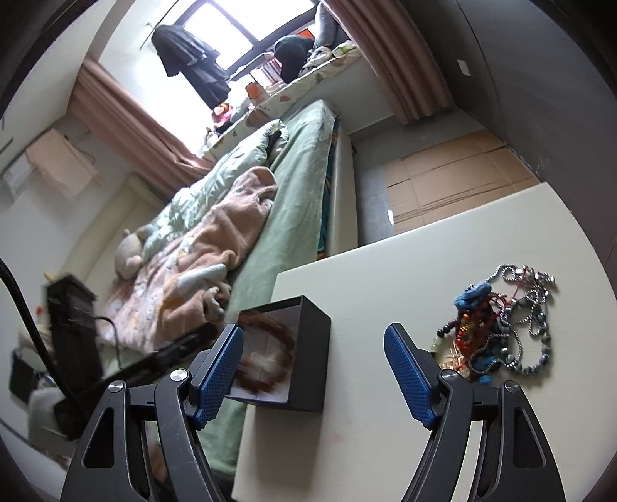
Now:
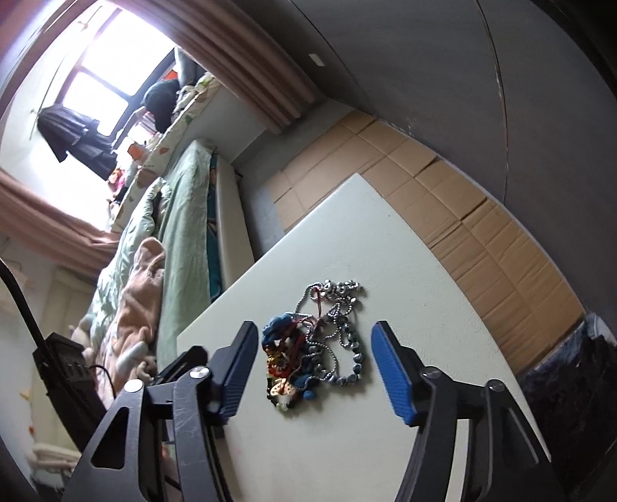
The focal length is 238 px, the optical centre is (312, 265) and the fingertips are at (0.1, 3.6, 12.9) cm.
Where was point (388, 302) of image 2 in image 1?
[579, 305]
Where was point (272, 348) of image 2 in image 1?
[469, 316]
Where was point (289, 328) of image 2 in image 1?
[486, 301]
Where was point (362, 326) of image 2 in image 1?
[550, 320]
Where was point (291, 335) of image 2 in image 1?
[486, 309]
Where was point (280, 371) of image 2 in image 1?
[465, 346]
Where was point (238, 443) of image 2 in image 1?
[341, 426]
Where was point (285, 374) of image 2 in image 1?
[470, 351]
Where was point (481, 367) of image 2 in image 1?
out of view
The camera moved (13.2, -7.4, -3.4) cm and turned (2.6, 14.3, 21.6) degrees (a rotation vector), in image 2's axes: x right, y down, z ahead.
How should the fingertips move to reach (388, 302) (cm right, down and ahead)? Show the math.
Same point in image 1: (579, 305)
Lens distortion: too large to triangulate
Estimated depth ~ 19.7 cm
Right of the camera ~ 6.6 cm
Down from the camera ~ 3.2 cm
From the fingertips = (right, down, depth) - fingertips = (6.6, 3.2, 19.7) - (0.1, 3.6, 12.9) = (6.5, -0.4, 6.8) cm
Between the fingers? no
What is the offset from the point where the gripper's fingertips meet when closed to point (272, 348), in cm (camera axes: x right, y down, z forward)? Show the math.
Same point in image 1: (469, 316)
Lens distortion: too large to triangulate
Estimated depth ~ 22.4 cm
Right of the camera ~ -3.9 cm
Down from the camera ~ 8.2 cm
From the fingertips = (right, down, depth) - fingertips = (-3.9, 8.2, 22.4) - (0.1, 3.6, 12.9) = (-4.0, 4.6, 9.5) cm
Between the fingers? no
